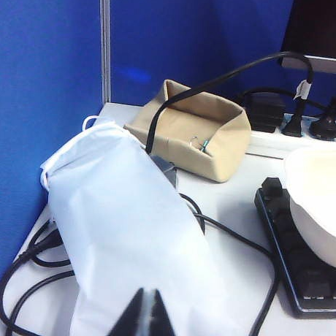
| left/right shift for the white bag near [124, 233] | Left 3.2 centimeters. |
| the white bag near [124, 233] approach depth from the fingertips | 11.5 centimeters. |
